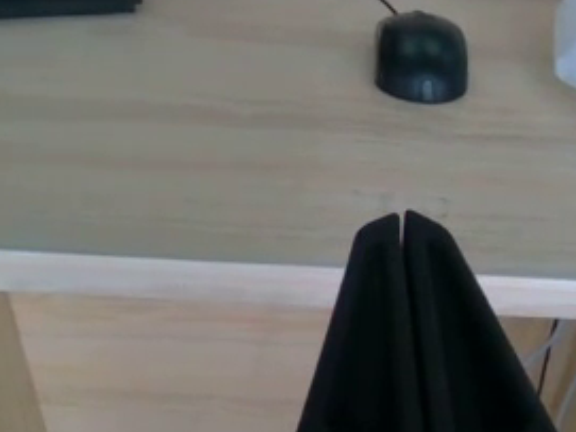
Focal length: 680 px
[request] the mouse at pixel x=421, y=39 how wide
(A) 3.2 centimeters
(B) 4.9 centimeters
[reply] B
[request] What's the distance to the mouse at pixel x=421, y=39 from the camera position?
(A) 21.4 centimeters
(B) 37.2 centimeters
(C) 64.7 centimeters
[reply] B
